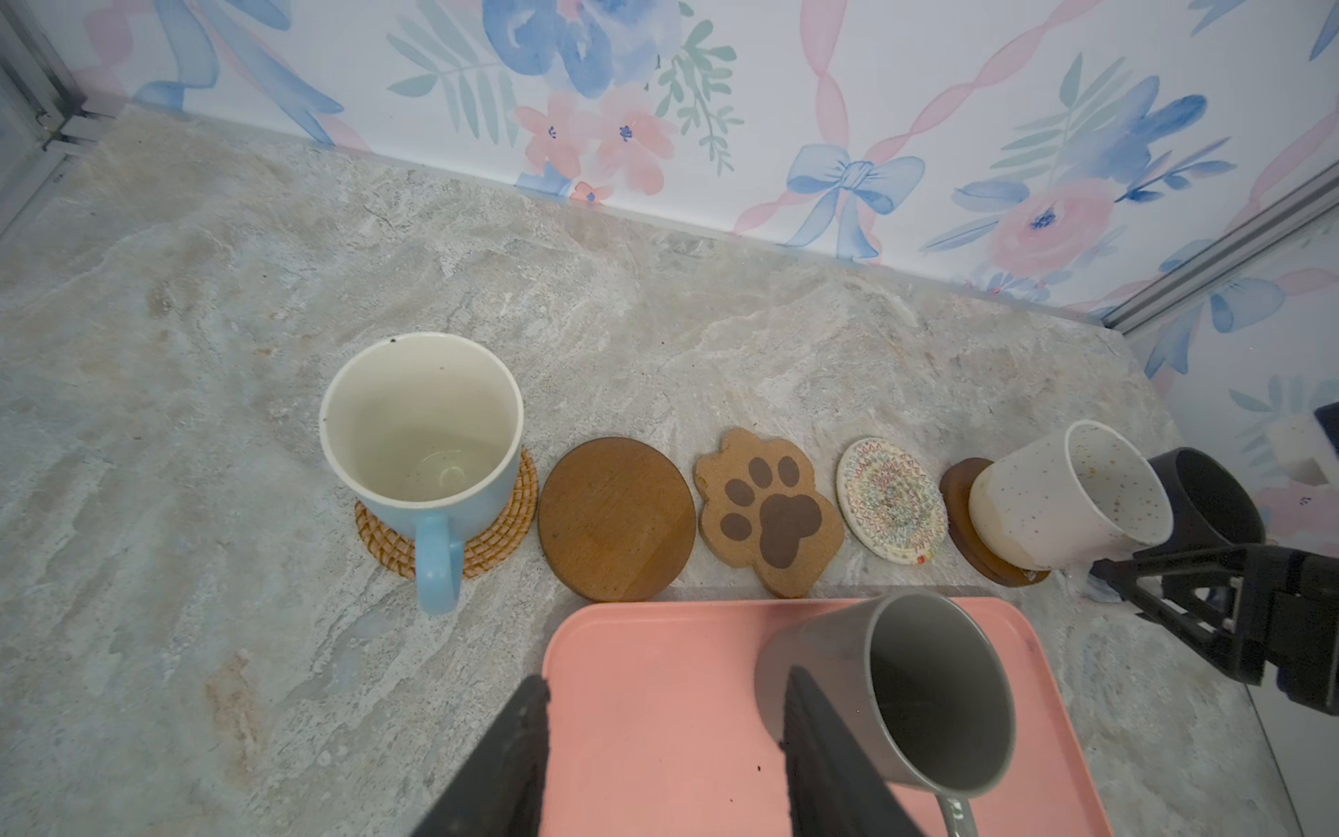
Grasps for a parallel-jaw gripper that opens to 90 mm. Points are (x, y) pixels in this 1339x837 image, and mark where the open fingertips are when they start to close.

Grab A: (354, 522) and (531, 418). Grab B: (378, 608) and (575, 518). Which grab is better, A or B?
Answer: A

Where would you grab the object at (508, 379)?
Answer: [[354, 520], [529, 417]]

